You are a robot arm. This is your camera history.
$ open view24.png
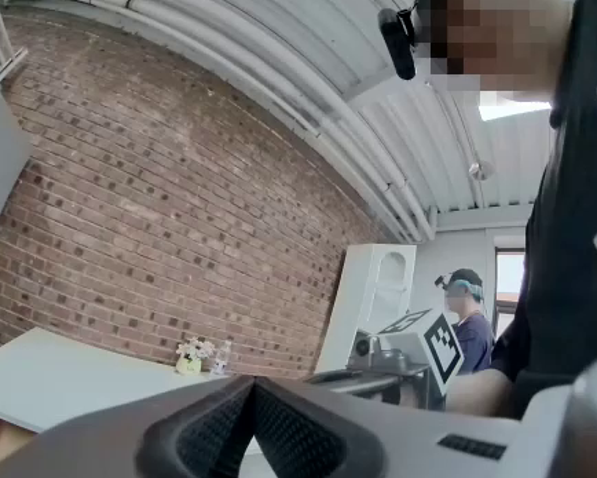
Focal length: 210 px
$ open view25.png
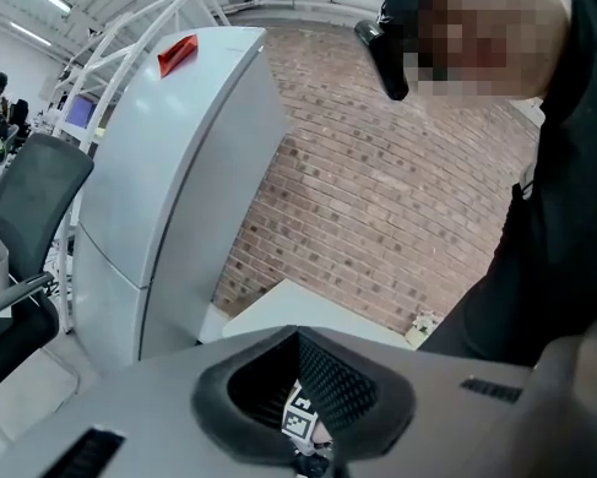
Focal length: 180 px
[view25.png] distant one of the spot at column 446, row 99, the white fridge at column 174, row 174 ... the spot at column 446, row 99
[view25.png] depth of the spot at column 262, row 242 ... 3.3 feet
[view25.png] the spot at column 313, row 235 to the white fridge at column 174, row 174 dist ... 2.3 feet
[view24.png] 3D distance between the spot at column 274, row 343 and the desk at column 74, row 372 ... 3.7 feet
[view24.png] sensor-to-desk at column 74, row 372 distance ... 1.1 feet
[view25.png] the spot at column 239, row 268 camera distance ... 3.4 feet
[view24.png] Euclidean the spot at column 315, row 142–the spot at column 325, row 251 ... 3.0 feet
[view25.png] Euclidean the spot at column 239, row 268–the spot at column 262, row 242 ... 0.7 feet
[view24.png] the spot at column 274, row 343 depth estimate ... 4.2 feet
